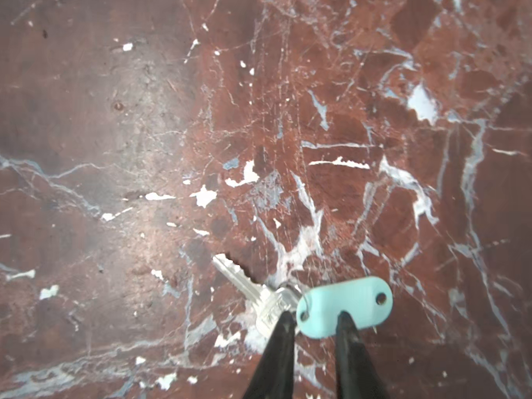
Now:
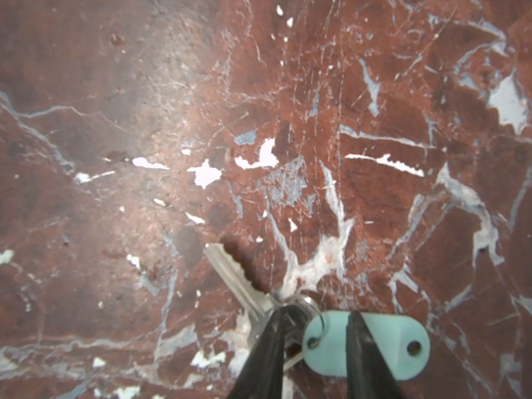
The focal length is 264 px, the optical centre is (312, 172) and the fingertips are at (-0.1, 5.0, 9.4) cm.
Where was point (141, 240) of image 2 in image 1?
[161, 256]
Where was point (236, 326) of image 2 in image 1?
[246, 309]
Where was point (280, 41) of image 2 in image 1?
[246, 87]
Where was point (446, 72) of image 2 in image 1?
[373, 89]
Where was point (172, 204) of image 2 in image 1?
[181, 224]
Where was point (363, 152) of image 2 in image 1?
[322, 158]
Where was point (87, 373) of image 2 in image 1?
[132, 370]
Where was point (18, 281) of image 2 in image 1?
[65, 308]
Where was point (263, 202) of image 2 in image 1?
[252, 209]
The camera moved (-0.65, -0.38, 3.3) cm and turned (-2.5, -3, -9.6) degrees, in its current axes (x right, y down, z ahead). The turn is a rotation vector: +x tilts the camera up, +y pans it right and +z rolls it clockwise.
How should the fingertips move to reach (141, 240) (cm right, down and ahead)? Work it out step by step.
Match in image 1: (161, 256)
Lens distortion: small
Without the rotation = (161, 256) rotated by (2.5, 3, 9.6) degrees = (170, 217)
Shift in x = 170 - 141 = 29 px
Pixels from centre = 170 - 312 = -142 px
Depth = (focal length * move right - pixels from centre * move ahead) / shift = (264 * (-0.65) - (-142) * 3.3) / 29 = (-171.6 - (-468.6)) / 29 = 297 / 29 = 10.2 cm
Right of the camera ≈ -6.6 cm
Down from the camera ≈ 2.4 cm
From the fingertips = (right, down, depth) - fingertips = (-6.6, 2.4, 10.2) - (-0.1, 5.0, 9.4) = (-6.5, -2.6, 0.8) cm
Between the fingers? no
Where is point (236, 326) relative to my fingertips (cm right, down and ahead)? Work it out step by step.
Match in image 1: (246, 309)
Lens distortion: small
Without the rotation = (246, 309) rotated by (2.5, 3, 9.6) degrees = (241, 282)
Shift in y = 282 - 326 = -44 px
Pixels from centre = 282 - 172 = 110 px
Depth = (focal length * move down - pixels from centre * move ahead) / shift = (264 * (-0.38) - 110 * 3.3) / (-44) = (-100.32 - 363) / (-44) = -463.32 / (-44) = 10.5 cm
Right of the camera ≈ -3.0 cm
Down from the camera ≈ 5.7 cm
From the fingertips = (right, down, depth) - fingertips = (-3.0, 5.7, 10.5) - (-0.1, 5.0, 9.4) = (-2.9, 0.7, 1.1) cm
Between the fingers? maybe
